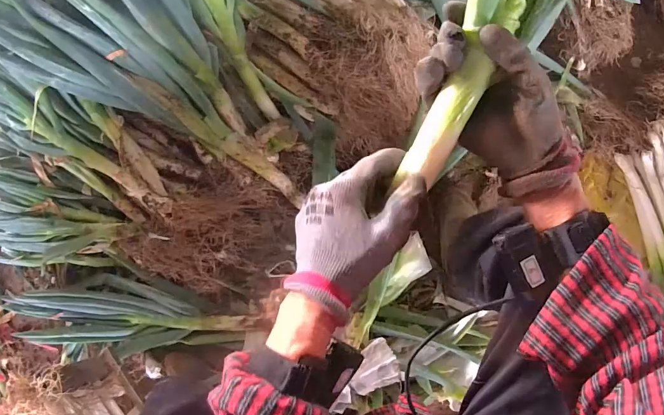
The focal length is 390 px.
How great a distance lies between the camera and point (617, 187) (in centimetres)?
73.7

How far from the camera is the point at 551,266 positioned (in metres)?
0.28

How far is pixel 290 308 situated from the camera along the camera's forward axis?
288mm

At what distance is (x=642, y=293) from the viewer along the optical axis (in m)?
0.23

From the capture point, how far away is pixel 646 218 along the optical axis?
0.67 meters

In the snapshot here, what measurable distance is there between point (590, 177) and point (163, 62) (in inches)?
35.64

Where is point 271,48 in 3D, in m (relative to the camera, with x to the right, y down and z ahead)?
(-0.117, -0.297, 0.677)

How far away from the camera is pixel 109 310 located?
0.79 metres

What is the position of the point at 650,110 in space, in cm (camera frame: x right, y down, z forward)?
(73.5, -28.8, 69.0)

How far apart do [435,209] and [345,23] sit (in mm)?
416

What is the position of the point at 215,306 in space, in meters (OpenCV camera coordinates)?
(-0.244, 0.193, 0.765)

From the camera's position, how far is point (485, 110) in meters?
0.30

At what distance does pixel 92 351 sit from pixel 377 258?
0.92 metres

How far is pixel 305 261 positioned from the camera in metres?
0.30

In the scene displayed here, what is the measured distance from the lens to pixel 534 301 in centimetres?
28.0
